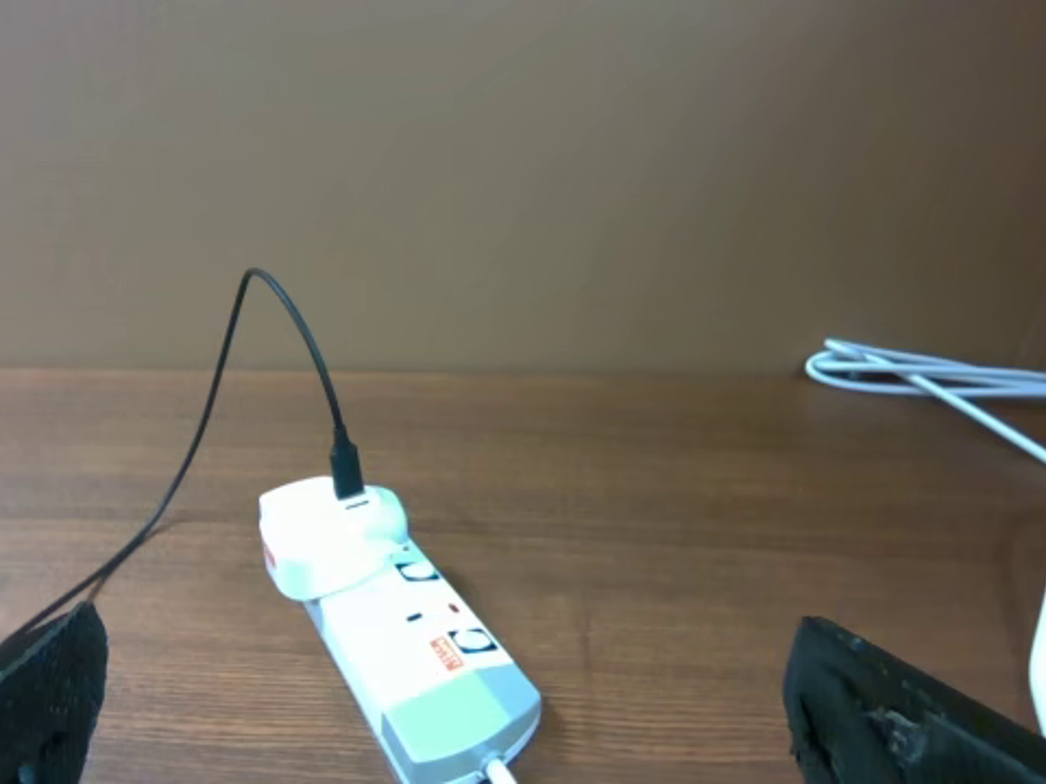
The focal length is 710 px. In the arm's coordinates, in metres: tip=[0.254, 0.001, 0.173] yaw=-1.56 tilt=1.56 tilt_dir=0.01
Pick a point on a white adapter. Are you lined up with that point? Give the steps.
White adapter: at (334, 541)
Where the gripper would land if lowered straight down: below the image
Error right in the image ≈ -0.053 m
Error up in the image ≈ 0.200 m
Image right, in the arm's axes = (cos(yaw), sin(yaw)) = (cos(-1.56), sin(-1.56)) = (0.011, -1.000)
Image up, in the arm's axes = (-sin(yaw), cos(yaw)) = (1.000, 0.011)
Move = error right · image right + error up · image up = -0.053 · (0.011, -1.000) + 0.200 · (1.000, 0.011) = (0.199, 0.055) m
Goal = tip + move = (0.254, 0.001) + (0.199, 0.055) = (0.453, 0.056) m
Distance to move = √(0.199² + 0.055²) = 0.206 m
Lined up (within 0.02 m)? 0.206 ≥ 0.02, so no
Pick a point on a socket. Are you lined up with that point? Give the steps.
Socket: at (434, 663)
Where the gripper would land if lowered straight down: below the image
Error right in the image ≈ -0.004 m
Error up in the image ≈ 0.151 m
Image right, in the arm's axes = (cos(yaw), sin(yaw)) = (cos(-1.56), sin(-1.56)) = (0.011, -1.000)
Image up, in the arm's axes = (-sin(yaw), cos(yaw)) = (1.000, 0.011)
Move = error right · image right + error up · image up = -0.004 · (0.011, -1.000) + 0.151 · (1.000, 0.011) = (0.151, 0.006) m
Goal = tip + move = (0.254, 0.001) + (0.151, 0.006) = (0.405, 0.007) m
Distance to move = √(0.151² + 0.006²) = 0.151 m
Lined up (within 0.02 m)? 0.151 ≥ 0.02, so no
